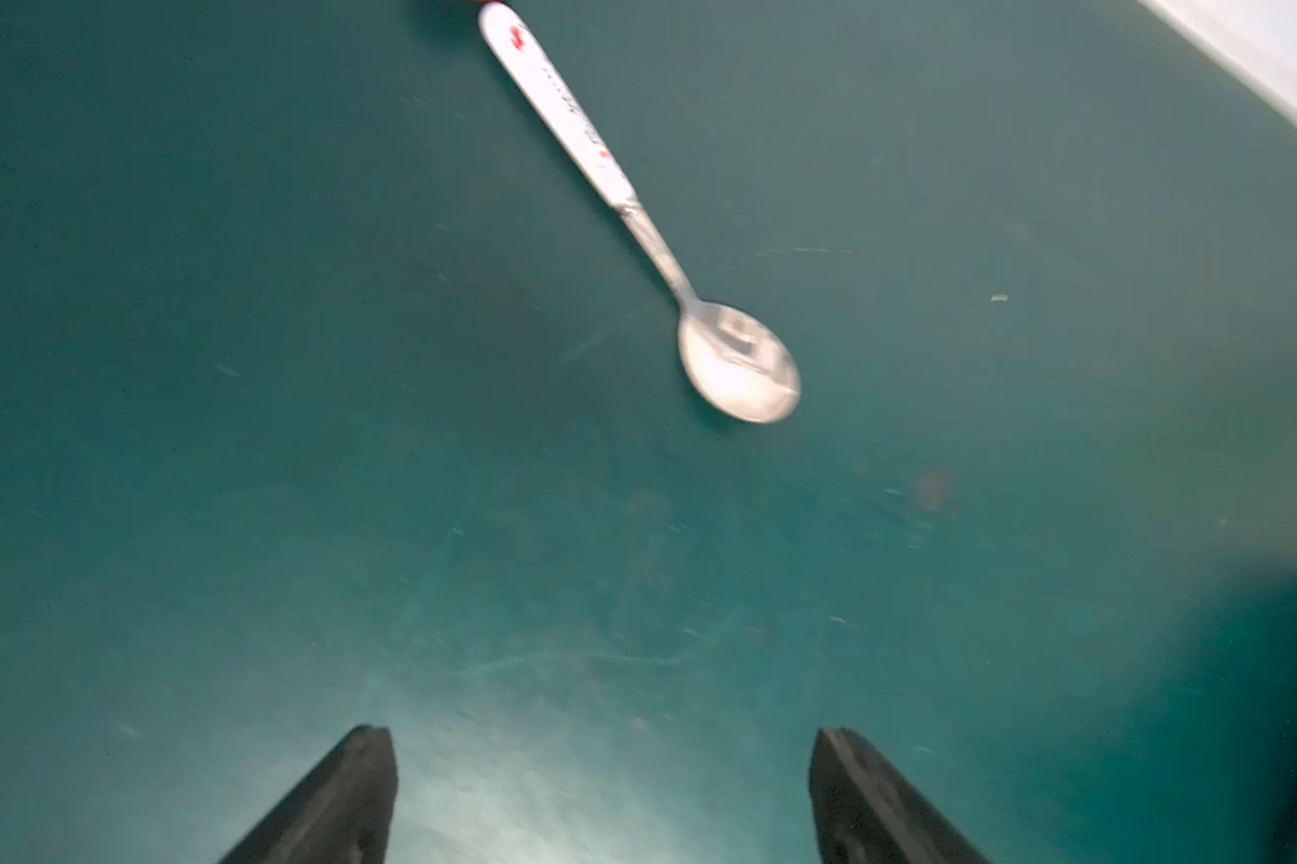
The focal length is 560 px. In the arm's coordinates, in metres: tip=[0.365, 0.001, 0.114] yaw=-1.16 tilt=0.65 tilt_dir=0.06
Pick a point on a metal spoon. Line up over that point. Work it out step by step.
Metal spoon: at (738, 362)
Where the gripper would land: (530, 644)
Error right in the image ~ 0.073 m
Error up in the image ~ 0.094 m
Image right, in the arm's axes = (cos(yaw), sin(yaw)) = (cos(-1.16), sin(-1.16)) = (0.399, -0.917)
Image up, in the arm's axes = (-sin(yaw), cos(yaw)) = (0.917, 0.399)
Move = error right * image right + error up * image up = 0.073 * (0.399, -0.917) + 0.094 * (0.917, 0.399) = (0.115, -0.029) m
New position = tip + move = (0.365, 0.001) + (0.115, -0.029) = (0.480, -0.028) m
Length of the move = sqrt(0.115**2 + (-0.029)**2) = 0.119 m
Already lined up (within 0.02 m)? 0.119 >= 0.02, so no
